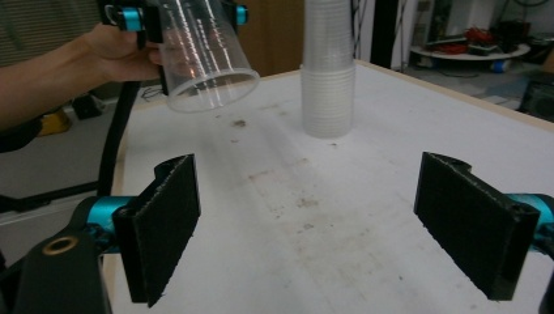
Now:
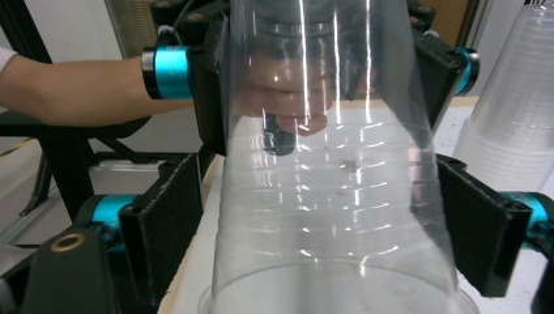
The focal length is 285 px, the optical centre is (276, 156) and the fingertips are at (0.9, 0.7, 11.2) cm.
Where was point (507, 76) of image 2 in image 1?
[312, 28]
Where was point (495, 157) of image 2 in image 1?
[323, 81]
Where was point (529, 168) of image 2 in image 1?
[343, 82]
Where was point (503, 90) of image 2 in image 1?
[313, 37]
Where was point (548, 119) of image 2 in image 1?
[340, 50]
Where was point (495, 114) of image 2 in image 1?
[313, 55]
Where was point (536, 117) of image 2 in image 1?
[333, 50]
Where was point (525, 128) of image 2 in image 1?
[331, 58]
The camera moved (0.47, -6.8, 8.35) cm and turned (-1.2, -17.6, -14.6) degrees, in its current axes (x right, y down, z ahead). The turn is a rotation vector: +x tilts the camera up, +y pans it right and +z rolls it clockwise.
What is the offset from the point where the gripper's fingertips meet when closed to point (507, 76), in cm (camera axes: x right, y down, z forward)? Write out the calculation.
Match in image 1: (312, 28)
Lens distortion: small
Without the rotation = (312, 28) rotated by (1.2, 17.6, 14.6) degrees = (445, 33)
Shift in x = 445 - 507 = -62 px
Pixels from centre = 445 - 276 = 169 px
Depth = (focal length * move right - pixels from centre * move ahead) / shift = (285 * 0.47 - 169 * 8.35) / (-62) = (133.95 - 1411.15) / (-62) = -1277.2 / (-62) = 20.6 cm
Right of the camera: about 16.9 cm
Down from the camera: about -5.8 cm
From the fingertips = (right, down, depth) - fingertips = (16.9, -5.8, 20.6) - (0.9, 0.7, 11.2) = (16.0, -6.5, 9.4) cm
If I closed now, would that point be between the fingertips? no
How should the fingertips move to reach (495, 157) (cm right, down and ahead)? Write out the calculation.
Match in image 1: (323, 81)
Lens distortion: small
Without the rotation = (323, 81) rotated by (1.2, 17.6, 14.6) degrees = (442, 93)
Shift in y = 93 - 157 = -64 px
Pixels from centre = 93 - 156 = -63 px
Depth = (focal length * move down - pixels from centre * move ahead) / shift = (285 * (-6.8) - (-63) * 8.35) / (-64) = (-1938 - (-526.05)) / (-64) = -1411.95 / (-64) = 22.1 cm
Right of the camera: about 17.2 cm
Down from the camera: about 0.1 cm
From the fingertips = (right, down, depth) - fingertips = (17.2, 0.1, 22.1) - (0.9, 0.7, 11.2) = (16.3, -0.6, 10.9) cm
If I closed now, would that point be between the fingertips? no
